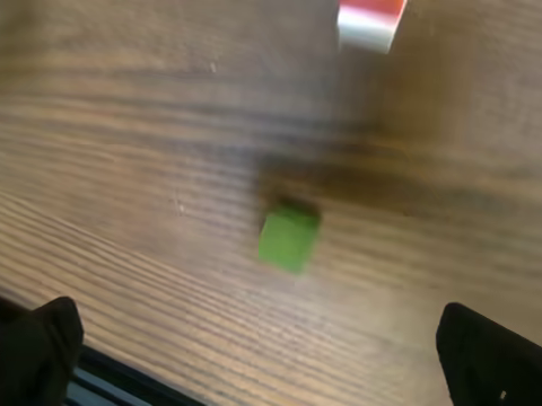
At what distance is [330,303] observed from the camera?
21.5 cm

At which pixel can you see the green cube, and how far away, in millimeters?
(290, 238), 195 millimeters

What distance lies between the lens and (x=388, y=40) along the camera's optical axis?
0.183 m

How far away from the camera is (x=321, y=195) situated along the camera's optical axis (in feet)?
0.676

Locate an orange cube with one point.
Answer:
[372,9]

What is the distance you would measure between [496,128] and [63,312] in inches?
7.70

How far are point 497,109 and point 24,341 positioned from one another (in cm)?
20.6

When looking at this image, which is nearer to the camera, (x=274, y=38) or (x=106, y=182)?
(x=274, y=38)

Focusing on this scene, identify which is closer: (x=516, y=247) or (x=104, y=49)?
(x=516, y=247)

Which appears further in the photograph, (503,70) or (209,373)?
(209,373)

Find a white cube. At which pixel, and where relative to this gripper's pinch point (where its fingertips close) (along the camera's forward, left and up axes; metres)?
(365, 36), offset (0.088, -0.051, 0.115)

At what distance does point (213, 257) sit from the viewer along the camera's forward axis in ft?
0.742

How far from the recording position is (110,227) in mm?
239

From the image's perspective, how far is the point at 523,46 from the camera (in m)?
0.175

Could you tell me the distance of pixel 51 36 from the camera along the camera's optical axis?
227 millimetres

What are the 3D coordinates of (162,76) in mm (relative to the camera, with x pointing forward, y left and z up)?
(215, 64, 75)

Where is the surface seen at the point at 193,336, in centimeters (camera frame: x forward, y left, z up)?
(23.8, 5.1, -8.7)

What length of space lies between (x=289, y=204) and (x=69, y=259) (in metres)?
0.161

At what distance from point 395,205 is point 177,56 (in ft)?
0.485

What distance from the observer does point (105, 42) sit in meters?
0.220
